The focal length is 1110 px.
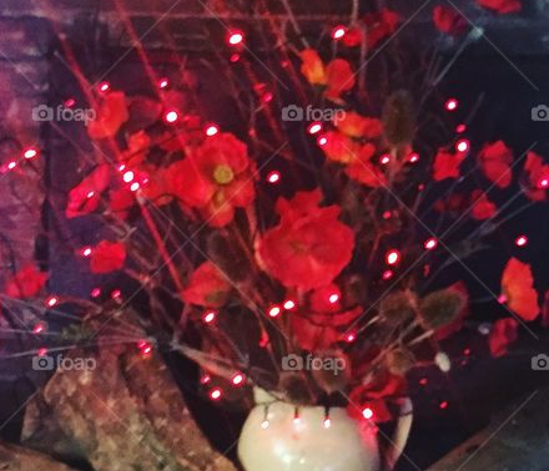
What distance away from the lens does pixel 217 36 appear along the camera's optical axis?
6.94 feet

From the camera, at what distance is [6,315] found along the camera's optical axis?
2100 millimetres

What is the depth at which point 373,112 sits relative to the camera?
206cm

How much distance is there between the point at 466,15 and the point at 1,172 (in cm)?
95

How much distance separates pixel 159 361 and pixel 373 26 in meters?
0.72

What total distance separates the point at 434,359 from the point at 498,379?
9.7 inches

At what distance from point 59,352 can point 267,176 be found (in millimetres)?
523

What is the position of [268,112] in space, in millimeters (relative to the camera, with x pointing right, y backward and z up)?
(-10, -2073, 229)

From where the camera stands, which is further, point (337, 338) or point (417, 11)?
point (417, 11)

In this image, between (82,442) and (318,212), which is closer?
(318,212)

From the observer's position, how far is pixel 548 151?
7.18 ft

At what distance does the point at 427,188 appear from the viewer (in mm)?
2141

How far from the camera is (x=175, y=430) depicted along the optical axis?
187 cm

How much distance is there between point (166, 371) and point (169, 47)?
61 cm

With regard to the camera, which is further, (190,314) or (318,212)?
(190,314)

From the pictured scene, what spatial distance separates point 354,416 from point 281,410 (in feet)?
0.40

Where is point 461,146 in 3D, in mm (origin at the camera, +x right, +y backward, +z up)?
(315, -1873, 151)

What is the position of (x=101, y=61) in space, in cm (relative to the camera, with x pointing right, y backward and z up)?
(-32, -209, 33)

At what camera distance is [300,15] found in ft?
6.92

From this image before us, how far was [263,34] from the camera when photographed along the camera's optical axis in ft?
6.92

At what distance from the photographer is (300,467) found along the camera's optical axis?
179 cm
